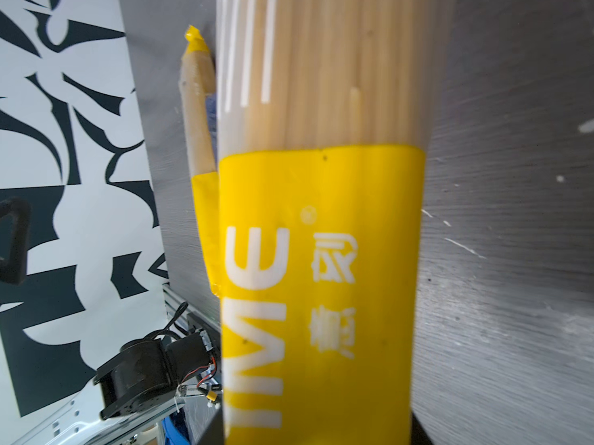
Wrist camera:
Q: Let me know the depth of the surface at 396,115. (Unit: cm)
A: 5.9
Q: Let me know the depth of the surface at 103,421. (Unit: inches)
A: 15.6
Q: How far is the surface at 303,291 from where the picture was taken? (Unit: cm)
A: 6.0
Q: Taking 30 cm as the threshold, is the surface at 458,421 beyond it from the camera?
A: no
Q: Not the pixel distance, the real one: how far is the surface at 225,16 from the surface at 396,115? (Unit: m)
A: 0.049
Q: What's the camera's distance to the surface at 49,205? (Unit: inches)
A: 24.0
